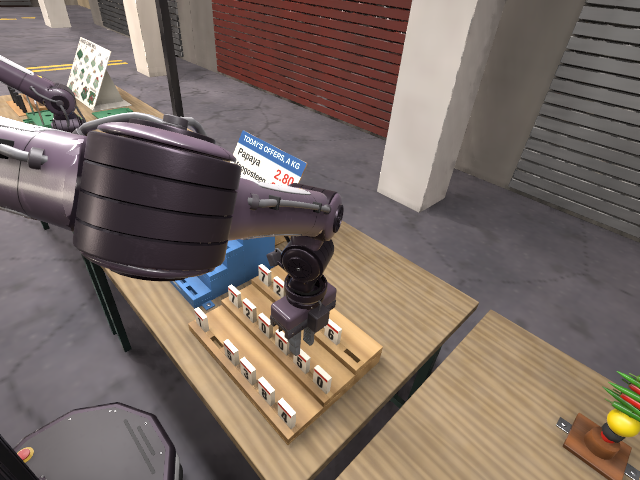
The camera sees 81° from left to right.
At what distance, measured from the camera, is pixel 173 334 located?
2.677ft

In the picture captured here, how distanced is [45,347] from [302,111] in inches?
147.73

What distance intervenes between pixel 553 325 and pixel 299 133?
116.97 inches

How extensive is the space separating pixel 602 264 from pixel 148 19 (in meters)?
5.81

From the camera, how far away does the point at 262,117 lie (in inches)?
171.27

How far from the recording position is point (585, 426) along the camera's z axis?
0.70m

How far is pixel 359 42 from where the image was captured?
3760 millimetres

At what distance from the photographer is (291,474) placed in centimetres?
61.0

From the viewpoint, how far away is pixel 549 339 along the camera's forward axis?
1.94 meters

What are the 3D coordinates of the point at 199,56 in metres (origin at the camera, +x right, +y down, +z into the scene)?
(-1.944, -2.961, 6.023)

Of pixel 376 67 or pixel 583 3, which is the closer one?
pixel 583 3

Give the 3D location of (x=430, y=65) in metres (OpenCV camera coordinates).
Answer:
(0.701, -1.108, 2.369)

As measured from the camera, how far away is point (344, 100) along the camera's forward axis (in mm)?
4177

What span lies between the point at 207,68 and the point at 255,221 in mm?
6539

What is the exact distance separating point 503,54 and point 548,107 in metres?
0.55

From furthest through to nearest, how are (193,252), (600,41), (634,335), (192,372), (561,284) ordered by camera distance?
(600,41), (561,284), (634,335), (192,372), (193,252)

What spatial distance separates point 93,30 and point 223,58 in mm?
4616

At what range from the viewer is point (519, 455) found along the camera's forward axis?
66.1cm

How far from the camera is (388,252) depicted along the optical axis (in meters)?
1.11

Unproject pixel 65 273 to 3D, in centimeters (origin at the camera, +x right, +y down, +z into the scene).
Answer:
(-140.8, 18.5, 206.5)

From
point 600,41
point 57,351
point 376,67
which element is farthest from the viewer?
point 376,67

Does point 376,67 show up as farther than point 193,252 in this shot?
Yes

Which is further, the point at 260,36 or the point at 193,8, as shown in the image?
the point at 193,8
